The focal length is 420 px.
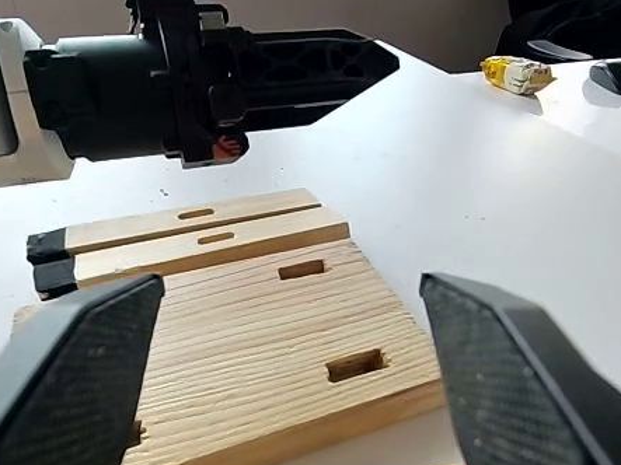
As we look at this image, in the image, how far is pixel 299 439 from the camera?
0.676 ft

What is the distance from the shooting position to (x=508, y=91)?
26.85 inches

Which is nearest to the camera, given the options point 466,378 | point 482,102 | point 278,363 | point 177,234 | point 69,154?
point 466,378

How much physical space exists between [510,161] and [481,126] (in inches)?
3.77

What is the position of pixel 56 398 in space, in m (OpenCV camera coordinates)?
(-0.040, 0.026, 0.064)

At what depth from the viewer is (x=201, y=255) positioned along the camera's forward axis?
1.019 feet

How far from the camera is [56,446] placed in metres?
0.06

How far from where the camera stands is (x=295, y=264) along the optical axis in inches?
11.97

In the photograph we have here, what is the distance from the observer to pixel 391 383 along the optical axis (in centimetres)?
22.3

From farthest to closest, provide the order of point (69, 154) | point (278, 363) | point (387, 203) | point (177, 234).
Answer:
point (387, 203) > point (177, 234) > point (278, 363) > point (69, 154)

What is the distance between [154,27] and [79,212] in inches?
9.65

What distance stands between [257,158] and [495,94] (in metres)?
0.42

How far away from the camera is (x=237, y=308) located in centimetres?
26.7

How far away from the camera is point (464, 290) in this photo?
3.37 inches

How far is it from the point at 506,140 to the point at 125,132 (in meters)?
0.48

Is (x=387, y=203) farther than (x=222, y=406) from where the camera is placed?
Yes

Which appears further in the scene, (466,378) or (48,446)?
(466,378)

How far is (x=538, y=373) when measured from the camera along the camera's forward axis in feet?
0.20

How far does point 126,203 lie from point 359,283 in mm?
240

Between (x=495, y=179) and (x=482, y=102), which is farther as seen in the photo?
(x=482, y=102)

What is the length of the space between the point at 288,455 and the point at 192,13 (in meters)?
0.21

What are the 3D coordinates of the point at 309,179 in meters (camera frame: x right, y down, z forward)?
(-0.002, -0.054, 0.448)

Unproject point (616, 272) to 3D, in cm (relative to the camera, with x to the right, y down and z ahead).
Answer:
(24.4, 3.2, 34.3)
